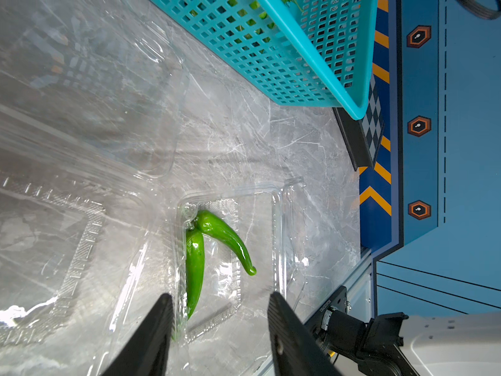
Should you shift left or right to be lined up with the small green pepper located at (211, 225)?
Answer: left
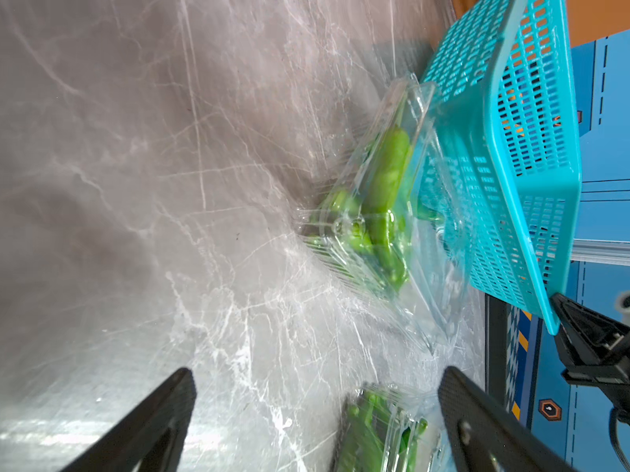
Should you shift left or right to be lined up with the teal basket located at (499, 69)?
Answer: right
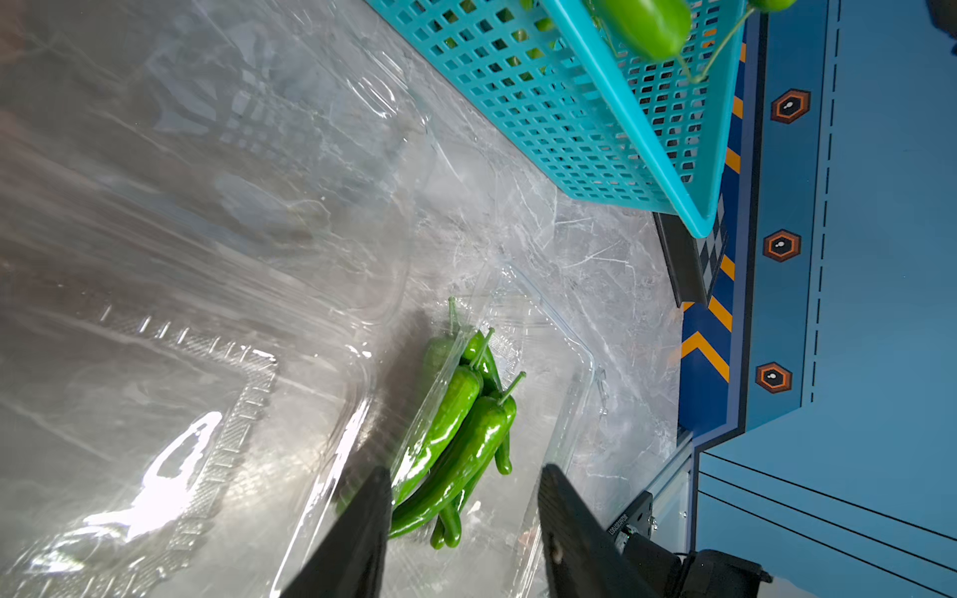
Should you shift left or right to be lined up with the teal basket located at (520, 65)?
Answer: right
